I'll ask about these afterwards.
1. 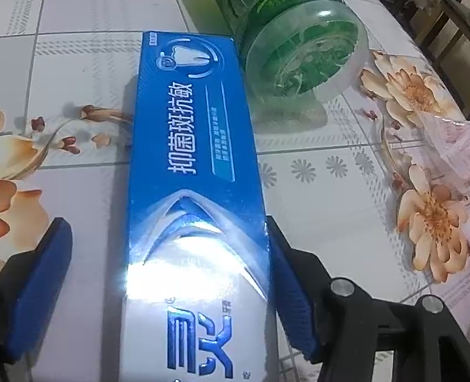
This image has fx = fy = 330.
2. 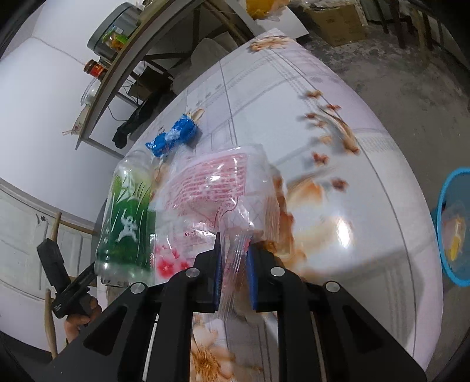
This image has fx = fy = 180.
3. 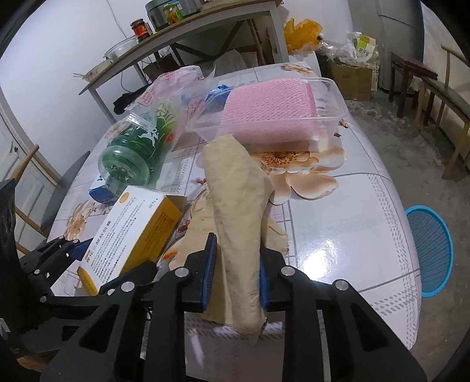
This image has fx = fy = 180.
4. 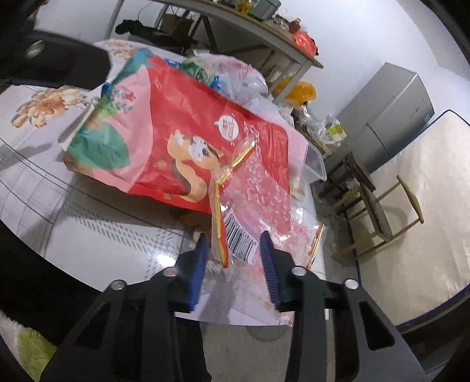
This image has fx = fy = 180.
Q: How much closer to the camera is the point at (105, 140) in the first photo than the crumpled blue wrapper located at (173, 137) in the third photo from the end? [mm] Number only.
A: 79
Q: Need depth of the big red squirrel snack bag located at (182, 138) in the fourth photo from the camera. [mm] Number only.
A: 145
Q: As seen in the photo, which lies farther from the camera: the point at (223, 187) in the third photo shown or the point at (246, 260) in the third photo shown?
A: point at (223, 187) in the third photo shown
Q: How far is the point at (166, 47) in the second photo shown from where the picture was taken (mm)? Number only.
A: 1123
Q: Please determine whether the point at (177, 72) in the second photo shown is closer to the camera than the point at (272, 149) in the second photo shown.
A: no
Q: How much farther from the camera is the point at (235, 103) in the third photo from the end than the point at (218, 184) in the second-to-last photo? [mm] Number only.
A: 80
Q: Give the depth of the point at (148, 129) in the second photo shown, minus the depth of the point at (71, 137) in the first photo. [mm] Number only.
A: 325
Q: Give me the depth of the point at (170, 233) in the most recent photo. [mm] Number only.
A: 137
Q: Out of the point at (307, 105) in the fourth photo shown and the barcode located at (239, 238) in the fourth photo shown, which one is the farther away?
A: point at (307, 105) in the fourth photo shown
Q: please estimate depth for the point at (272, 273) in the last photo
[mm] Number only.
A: 82
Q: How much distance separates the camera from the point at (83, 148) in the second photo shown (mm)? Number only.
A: 1154
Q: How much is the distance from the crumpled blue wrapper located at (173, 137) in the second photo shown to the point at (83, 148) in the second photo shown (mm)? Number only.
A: 1584
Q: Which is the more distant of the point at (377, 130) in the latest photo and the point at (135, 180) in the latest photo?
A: point at (377, 130) in the latest photo
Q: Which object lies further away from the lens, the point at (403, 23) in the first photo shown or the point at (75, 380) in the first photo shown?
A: point at (403, 23) in the first photo shown
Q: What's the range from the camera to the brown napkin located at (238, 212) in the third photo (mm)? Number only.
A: 119
